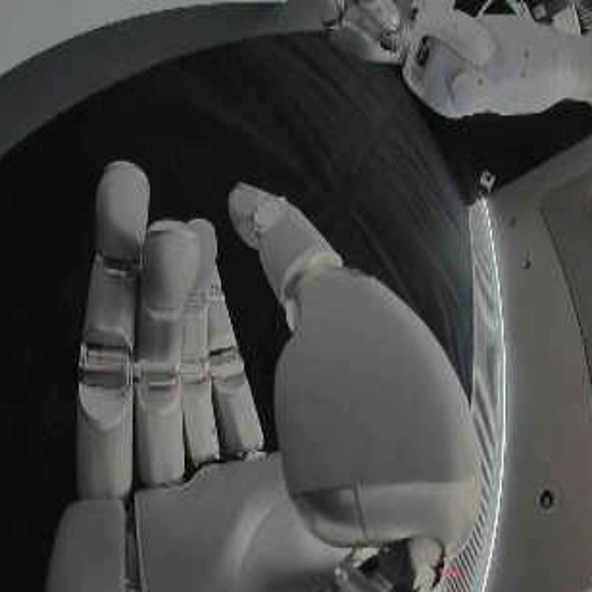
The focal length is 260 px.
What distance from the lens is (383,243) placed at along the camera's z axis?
1146 millimetres

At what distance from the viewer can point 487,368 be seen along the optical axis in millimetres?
1599

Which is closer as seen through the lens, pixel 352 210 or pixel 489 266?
pixel 352 210

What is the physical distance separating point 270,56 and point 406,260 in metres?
0.993

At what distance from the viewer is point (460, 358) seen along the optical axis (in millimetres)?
1509

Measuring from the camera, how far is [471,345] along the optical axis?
1.704 m

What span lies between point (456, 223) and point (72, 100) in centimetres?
245.4

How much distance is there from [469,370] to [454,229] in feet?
2.942

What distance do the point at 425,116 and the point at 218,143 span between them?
8.047ft

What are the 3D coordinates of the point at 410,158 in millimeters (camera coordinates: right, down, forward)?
(792, -747, 1611)

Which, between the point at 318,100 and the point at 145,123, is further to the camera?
the point at 318,100

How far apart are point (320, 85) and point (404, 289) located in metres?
0.885

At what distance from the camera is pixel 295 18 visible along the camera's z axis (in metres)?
0.363

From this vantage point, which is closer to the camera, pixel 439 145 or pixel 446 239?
pixel 446 239

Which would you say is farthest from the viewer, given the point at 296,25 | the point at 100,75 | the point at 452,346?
the point at 452,346

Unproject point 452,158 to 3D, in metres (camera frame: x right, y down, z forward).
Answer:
(1.671, -1.153, 2.360)

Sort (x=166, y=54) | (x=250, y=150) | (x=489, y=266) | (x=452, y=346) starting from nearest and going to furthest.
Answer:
(x=166, y=54) < (x=250, y=150) < (x=452, y=346) < (x=489, y=266)

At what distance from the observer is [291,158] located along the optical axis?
2.909 feet

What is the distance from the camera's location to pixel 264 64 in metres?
0.915

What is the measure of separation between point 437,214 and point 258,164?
1.467 m

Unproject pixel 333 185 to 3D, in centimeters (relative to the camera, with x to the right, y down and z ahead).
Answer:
(15.4, -35.2, 100.4)

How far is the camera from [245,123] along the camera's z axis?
0.787 metres

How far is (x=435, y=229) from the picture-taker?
5.298 feet
